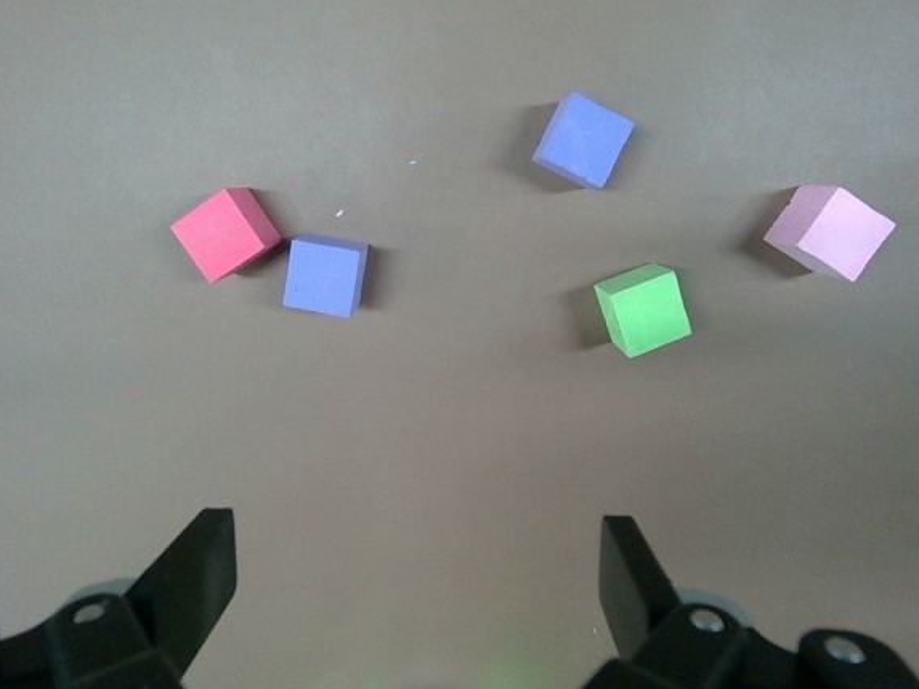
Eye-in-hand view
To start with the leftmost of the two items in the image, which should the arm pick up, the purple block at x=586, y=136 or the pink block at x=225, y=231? the pink block
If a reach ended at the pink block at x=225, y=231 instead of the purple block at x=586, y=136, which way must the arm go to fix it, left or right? right
